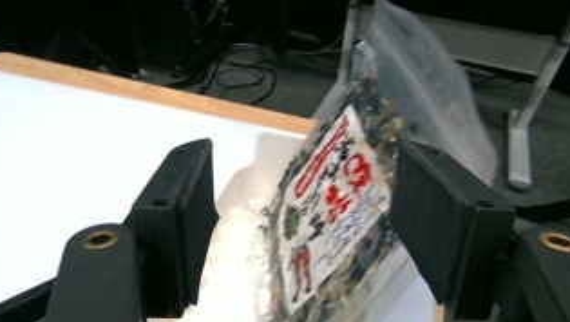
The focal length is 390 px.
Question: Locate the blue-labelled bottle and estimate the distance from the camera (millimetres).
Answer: No blue-labelled bottle visible

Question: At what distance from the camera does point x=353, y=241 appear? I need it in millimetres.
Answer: Around 231 millimeters

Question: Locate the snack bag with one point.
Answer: x=335, y=217

